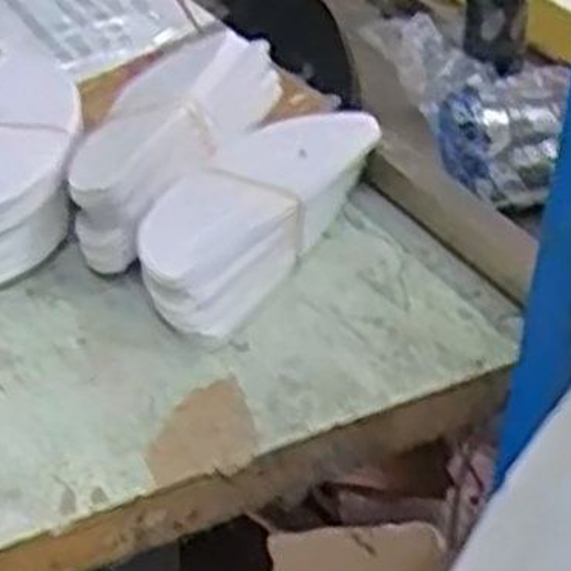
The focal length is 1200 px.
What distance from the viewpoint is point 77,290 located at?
737mm

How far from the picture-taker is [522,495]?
1.775 ft

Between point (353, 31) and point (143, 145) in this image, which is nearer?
point (143, 145)

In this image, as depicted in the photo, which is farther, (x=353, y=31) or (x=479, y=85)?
(x=353, y=31)

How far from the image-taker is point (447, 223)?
825mm

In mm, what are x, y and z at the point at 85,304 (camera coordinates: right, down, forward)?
(-121, 12, 725)

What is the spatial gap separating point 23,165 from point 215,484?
0.26 metres

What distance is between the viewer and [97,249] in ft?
2.42

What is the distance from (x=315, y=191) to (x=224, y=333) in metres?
0.15

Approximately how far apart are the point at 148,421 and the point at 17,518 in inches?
3.71

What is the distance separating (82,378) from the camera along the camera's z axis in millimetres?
667

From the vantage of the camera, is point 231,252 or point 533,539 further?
point 231,252

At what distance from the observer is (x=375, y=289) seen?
753mm

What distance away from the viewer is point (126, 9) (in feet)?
3.39

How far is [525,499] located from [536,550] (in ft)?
0.08

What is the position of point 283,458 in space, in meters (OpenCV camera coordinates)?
(-0.001, 0.091, 0.628)

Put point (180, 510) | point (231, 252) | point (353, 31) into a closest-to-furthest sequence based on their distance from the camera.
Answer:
point (180, 510) < point (231, 252) < point (353, 31)

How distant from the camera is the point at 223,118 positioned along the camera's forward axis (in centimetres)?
81.1

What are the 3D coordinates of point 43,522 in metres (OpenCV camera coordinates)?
(-0.116, 0.114, 0.573)

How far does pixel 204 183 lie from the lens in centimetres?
73.1

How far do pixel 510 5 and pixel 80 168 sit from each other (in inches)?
13.39

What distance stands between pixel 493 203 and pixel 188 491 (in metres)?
0.32

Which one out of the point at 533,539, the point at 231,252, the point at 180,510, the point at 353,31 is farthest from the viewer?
the point at 353,31
